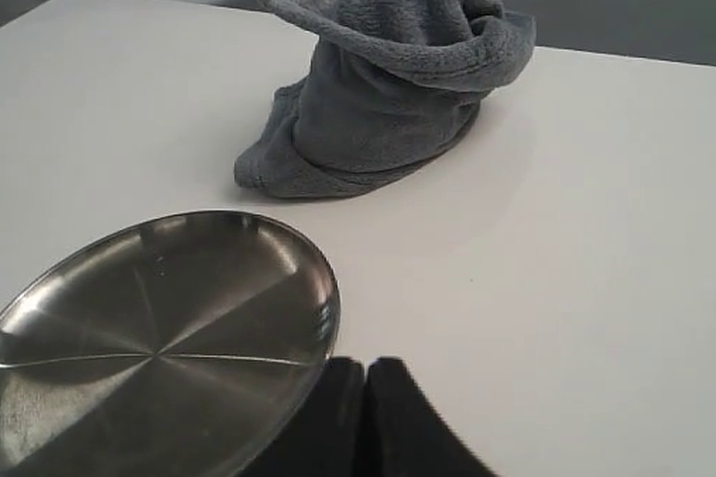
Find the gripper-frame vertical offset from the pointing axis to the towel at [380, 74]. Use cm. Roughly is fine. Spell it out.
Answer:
two centimetres up
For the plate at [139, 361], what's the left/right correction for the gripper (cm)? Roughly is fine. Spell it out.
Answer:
fourteen centimetres left
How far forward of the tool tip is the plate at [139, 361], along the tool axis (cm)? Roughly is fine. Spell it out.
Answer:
thirty-one centimetres
